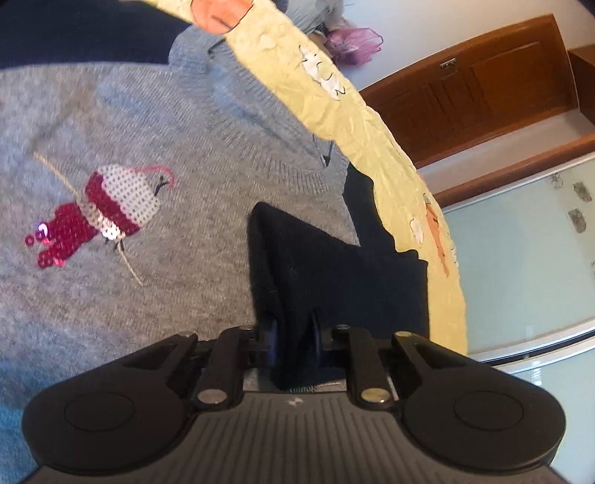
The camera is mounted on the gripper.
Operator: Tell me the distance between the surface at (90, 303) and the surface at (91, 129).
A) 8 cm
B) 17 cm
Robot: A
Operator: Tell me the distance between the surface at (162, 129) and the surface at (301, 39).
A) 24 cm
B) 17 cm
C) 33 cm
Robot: C
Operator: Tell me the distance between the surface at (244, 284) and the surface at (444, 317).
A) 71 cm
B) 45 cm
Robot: B
